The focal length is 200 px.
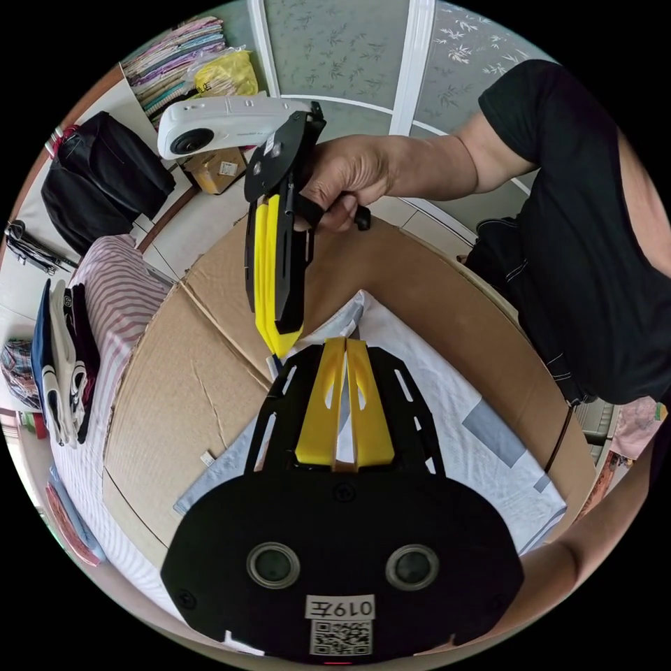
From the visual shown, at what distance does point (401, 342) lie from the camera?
229 millimetres

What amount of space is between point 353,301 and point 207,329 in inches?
8.12

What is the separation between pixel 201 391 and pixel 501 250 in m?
0.573

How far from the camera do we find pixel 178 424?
22.0 centimetres

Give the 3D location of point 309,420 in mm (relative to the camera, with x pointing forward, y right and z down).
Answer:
(74, -12, 32)

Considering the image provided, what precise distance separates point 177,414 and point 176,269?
1.377m

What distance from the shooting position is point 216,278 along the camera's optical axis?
10.12 inches

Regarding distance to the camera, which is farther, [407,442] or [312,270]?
[312,270]

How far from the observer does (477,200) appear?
80.1 centimetres

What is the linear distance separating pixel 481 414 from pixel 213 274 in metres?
0.442

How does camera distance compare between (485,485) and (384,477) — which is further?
(485,485)

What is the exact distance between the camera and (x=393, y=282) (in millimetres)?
251

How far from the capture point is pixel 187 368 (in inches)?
9.19

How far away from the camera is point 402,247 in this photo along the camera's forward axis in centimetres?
26.2

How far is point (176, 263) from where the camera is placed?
1061mm

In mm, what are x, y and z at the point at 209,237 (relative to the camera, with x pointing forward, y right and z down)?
(1088, -912, -720)

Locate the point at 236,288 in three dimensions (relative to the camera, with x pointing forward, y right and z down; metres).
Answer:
(0.253, -0.147, -0.075)

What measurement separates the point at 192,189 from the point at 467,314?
6.939ft

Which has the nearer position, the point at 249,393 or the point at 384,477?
the point at 384,477

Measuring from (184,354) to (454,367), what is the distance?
38.1 cm

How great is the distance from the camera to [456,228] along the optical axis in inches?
41.04
